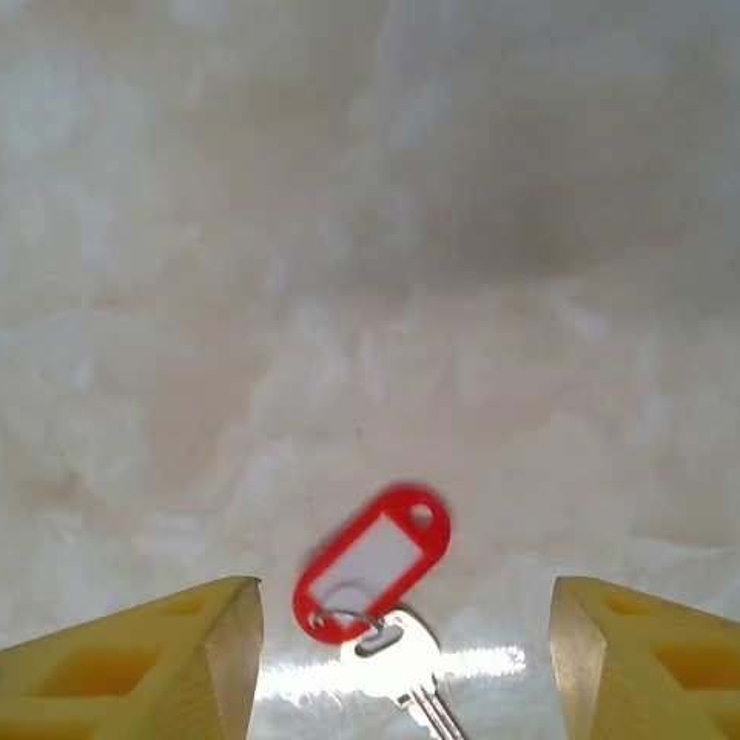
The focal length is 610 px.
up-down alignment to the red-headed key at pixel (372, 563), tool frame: down: 4.2 cm
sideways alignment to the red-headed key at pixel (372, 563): left: 0.8 cm
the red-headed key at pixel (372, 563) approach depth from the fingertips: 5.4 cm
